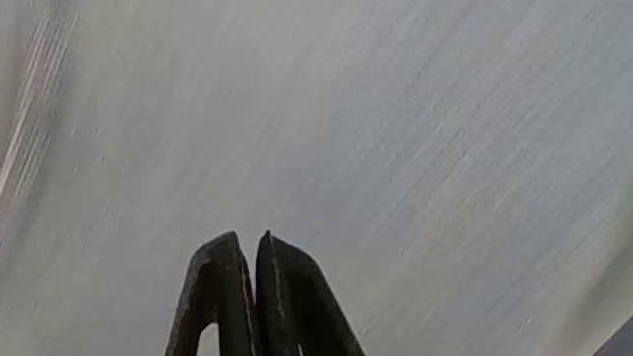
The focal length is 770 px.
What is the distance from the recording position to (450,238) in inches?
7.86

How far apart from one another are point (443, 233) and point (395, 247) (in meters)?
0.012

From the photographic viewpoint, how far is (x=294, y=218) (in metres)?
0.202

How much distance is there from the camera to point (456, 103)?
19.3 cm

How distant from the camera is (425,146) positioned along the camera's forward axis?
19.6cm

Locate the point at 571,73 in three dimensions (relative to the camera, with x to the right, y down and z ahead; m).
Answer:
(0.056, -0.023, 0.191)

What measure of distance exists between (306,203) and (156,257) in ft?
0.145

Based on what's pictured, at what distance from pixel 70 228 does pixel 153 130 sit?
0.037m

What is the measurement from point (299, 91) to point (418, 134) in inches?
1.20

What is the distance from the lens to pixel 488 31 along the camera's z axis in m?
0.187

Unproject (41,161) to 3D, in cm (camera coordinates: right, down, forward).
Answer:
(-7.3, -0.5, 19.9)

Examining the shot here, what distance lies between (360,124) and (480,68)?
30mm

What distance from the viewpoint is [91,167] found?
20.0cm

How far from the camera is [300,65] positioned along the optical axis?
7.48 inches

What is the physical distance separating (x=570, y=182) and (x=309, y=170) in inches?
2.45

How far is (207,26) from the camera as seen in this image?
188 mm

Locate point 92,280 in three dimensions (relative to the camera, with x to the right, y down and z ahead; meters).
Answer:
(-0.063, 0.028, 0.208)

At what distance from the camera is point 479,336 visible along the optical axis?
8.10 inches
